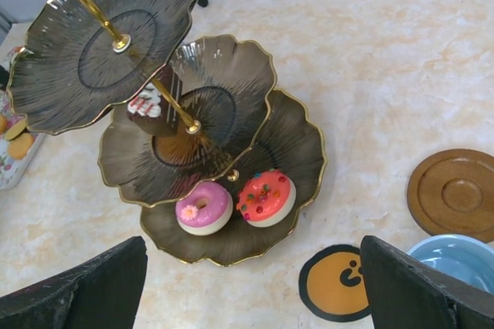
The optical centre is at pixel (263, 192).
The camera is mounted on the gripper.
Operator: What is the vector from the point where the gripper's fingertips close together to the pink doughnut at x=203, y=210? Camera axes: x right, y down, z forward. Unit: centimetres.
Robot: (-6.5, 0.1, 27.9)
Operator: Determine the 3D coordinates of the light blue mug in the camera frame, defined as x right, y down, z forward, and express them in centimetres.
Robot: (17.2, 5.5, 32.8)
